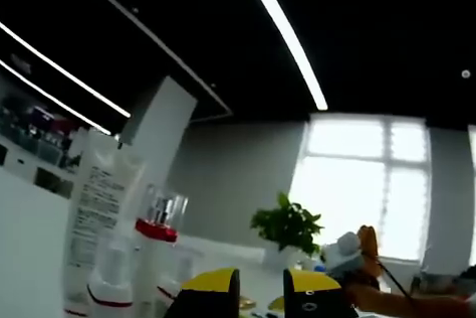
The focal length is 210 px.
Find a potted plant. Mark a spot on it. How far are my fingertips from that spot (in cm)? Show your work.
Where the fingertips would meet: pixel (252, 253), depth ≈ 12.4 cm
Potted plant: pixel (289, 226), depth ≈ 95.6 cm
Forward = object depth − fingertip depth = 95.6 − 12.4 = 83.2 cm
Right of the fingertips ≈ 15.5 cm
Down from the fingertips ≈ 20.6 cm
Total distance = √(forward² + right² + down²) = √(83.2² + 15.5² + 20.6²) = 87.1 cm
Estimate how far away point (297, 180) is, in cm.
272.4
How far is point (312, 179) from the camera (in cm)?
265.3
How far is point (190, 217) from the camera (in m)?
3.163
